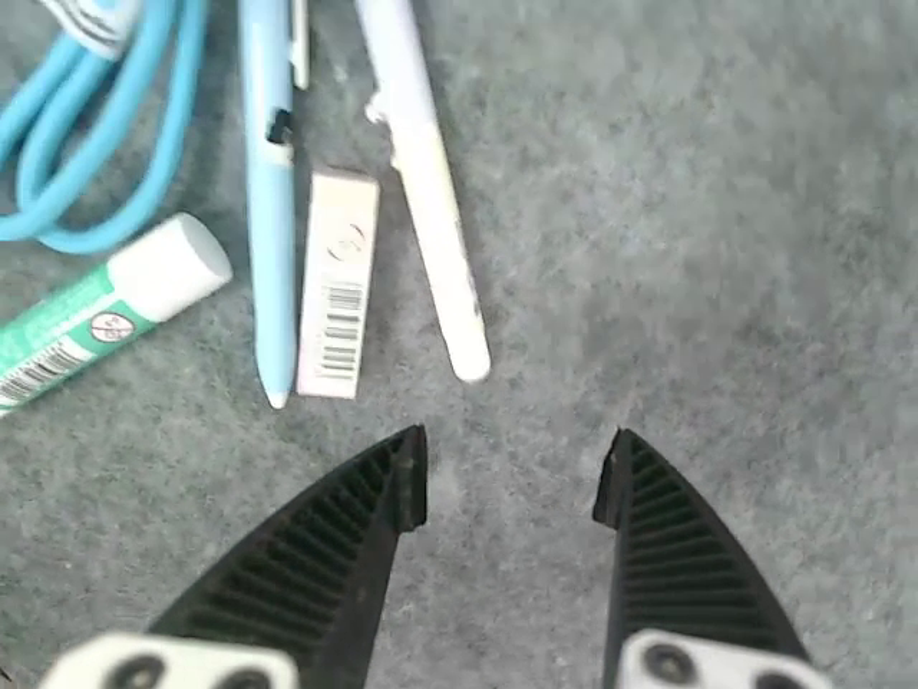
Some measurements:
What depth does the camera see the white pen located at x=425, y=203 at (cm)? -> 16.8cm
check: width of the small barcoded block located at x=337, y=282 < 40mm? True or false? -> True
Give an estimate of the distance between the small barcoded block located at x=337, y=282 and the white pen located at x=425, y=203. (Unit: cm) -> 3.1cm
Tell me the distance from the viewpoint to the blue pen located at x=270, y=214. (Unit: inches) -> 6.5in
